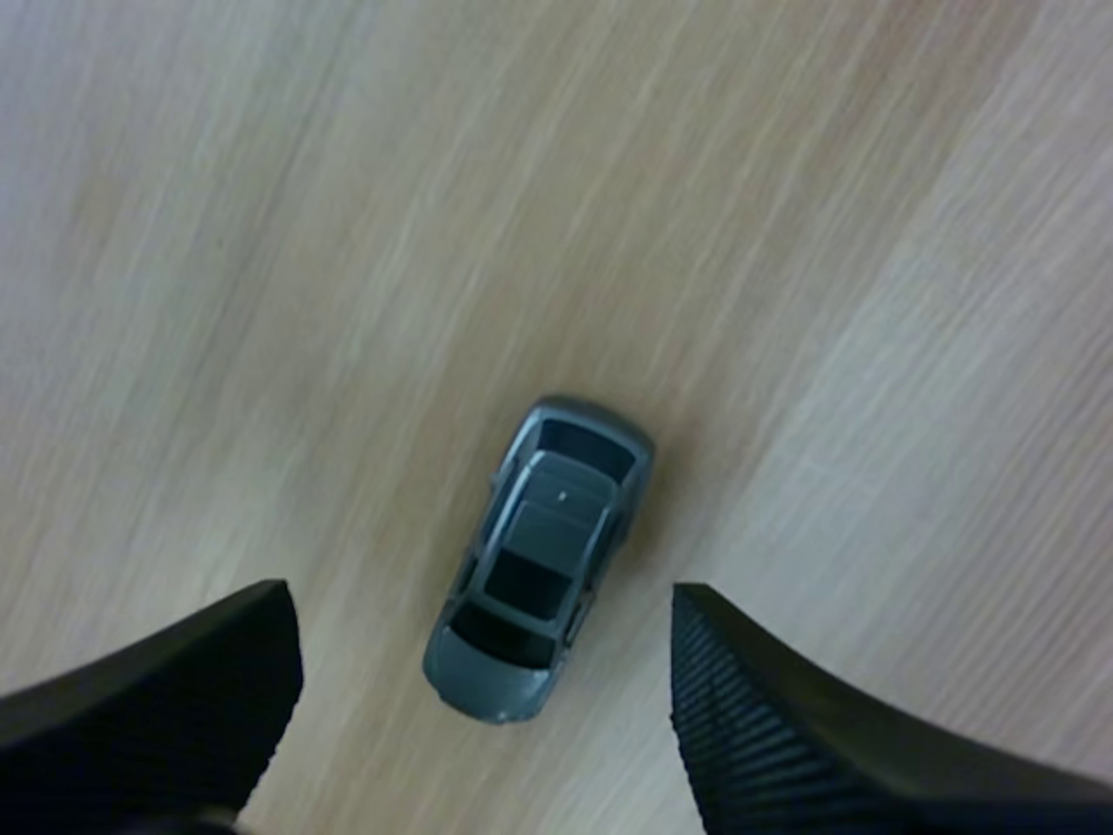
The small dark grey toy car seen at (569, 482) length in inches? 2.7 in.
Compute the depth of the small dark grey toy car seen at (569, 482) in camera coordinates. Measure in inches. 4.8 in.
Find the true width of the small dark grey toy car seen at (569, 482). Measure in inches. 1.0 in.
